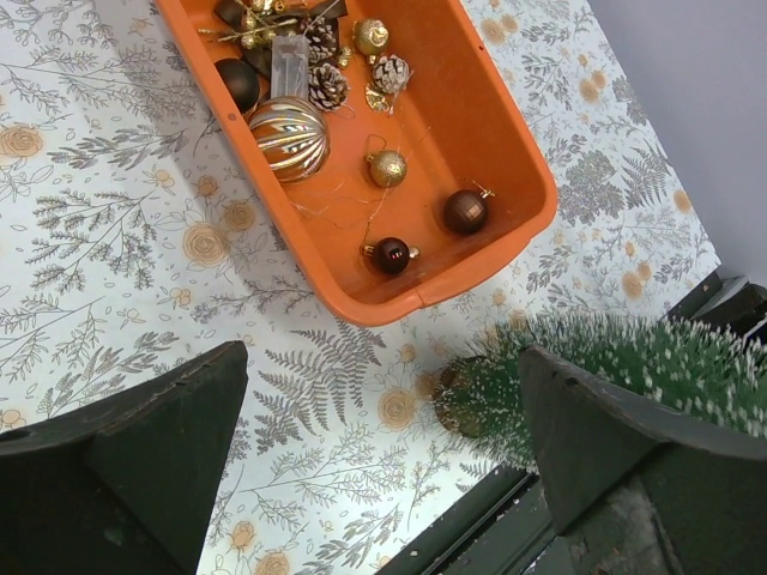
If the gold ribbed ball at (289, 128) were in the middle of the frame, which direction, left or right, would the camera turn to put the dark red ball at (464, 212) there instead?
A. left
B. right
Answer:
B
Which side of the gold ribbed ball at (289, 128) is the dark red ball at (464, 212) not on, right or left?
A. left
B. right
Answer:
A
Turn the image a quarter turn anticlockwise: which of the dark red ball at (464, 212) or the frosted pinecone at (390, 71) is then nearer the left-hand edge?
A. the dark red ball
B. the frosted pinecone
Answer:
B
